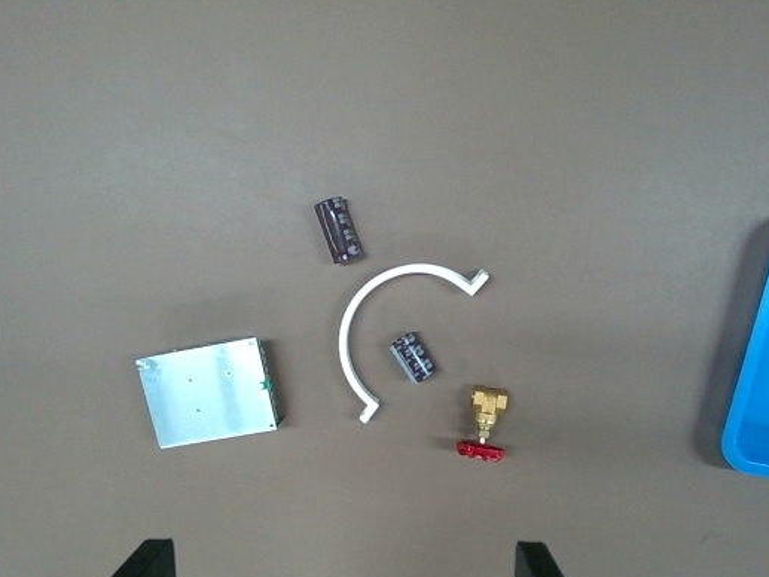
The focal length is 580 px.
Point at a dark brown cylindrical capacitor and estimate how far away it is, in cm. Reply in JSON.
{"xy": [335, 219], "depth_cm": 56.7}
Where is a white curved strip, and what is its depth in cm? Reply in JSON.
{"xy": [417, 268], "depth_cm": 58.0}
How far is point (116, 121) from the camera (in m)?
0.58
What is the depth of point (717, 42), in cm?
54.1
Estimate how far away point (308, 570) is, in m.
0.67
